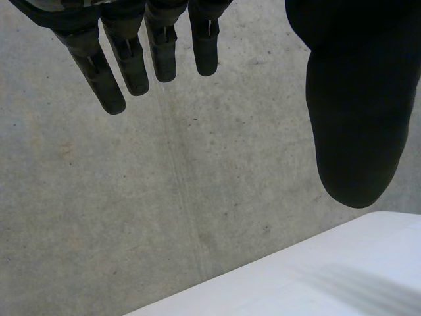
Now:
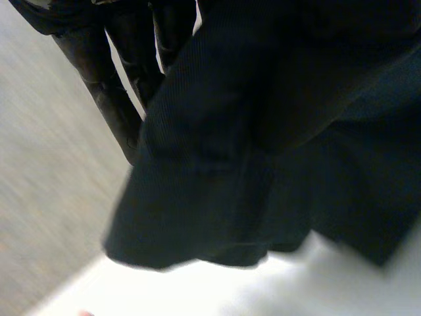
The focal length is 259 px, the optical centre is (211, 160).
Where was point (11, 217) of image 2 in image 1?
[78, 247]
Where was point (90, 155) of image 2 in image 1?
[154, 214]
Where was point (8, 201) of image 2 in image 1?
[81, 233]
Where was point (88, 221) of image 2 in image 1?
[132, 271]
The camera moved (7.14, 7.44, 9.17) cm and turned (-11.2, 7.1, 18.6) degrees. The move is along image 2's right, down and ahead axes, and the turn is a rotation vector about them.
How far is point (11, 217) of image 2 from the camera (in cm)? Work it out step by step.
Same point in image 1: (78, 247)
Lens distortion: small
Corrected for the turn = (78, 247) rotated by (11.2, -7.1, -18.6) degrees = (73, 240)
Disparity in x = 73 − 11 = 62 px
Pixels from centre = 73 − 211 = -138 px
Depth = (focal length × move right − pixels from centre × move ahead) ÷ disparity = (259 × 7.14 − (-138) × 9.17) ÷ 62 = (1849.26 − (-1265.46)) ÷ 62 = 3114.72 ÷ 62 = 50.2 cm
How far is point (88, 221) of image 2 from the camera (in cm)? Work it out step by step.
Same point in image 1: (132, 271)
Lens distortion: small
Corrected for the turn = (132, 271) rotated by (11.2, -7.1, -18.6) degrees = (134, 242)
Disparity in x = 134 − 88 = 46 px
Pixels from centre = 134 − 211 = -77 px
Depth = (focal length × move right − pixels from centre × move ahead) ÷ disparity = (259 × 7.14 − (-77) × 9.17) ÷ 46 = (1849.26 − (-706.09)) ÷ 46 = 2555.35 ÷ 46 = 55.6 cm
